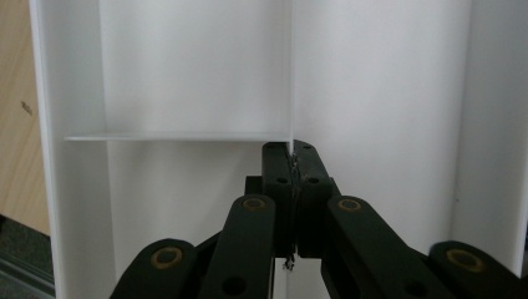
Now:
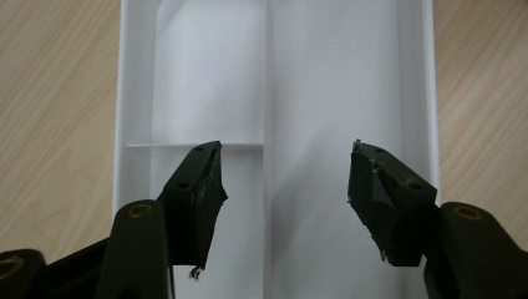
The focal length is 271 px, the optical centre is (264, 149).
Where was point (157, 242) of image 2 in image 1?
on the gripper
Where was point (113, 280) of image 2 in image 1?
on the gripper
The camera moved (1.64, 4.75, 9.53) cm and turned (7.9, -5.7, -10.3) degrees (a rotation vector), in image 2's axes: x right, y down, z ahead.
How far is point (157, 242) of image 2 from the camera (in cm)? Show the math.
Same point in image 1: it moves with the camera, so can't triangulate
Estimated depth ≈ 5.9 cm
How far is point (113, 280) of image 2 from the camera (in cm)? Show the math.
Same point in image 1: it moves with the camera, so can't triangulate
Estimated depth ≈ 5.0 cm
